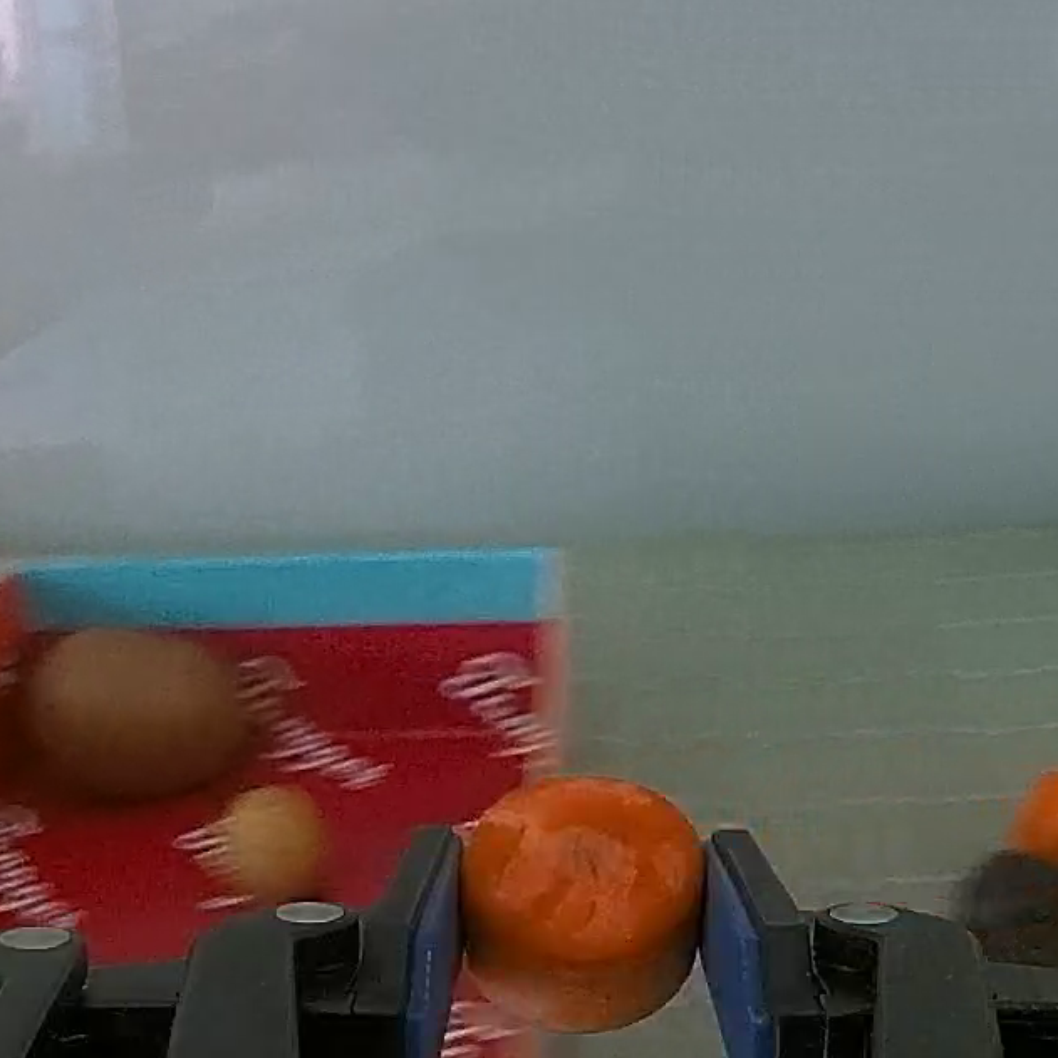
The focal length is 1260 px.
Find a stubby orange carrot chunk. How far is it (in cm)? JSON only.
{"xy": [580, 899], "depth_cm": 12.6}
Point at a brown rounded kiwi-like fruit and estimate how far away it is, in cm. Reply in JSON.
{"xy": [133, 716], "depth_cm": 31.6}
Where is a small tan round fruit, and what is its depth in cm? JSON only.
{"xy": [274, 840], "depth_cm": 28.6}
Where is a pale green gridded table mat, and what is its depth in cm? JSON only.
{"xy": [837, 674], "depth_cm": 38.8}
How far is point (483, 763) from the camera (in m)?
0.352
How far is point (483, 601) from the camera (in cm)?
34.9
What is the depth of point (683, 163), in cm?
45.7
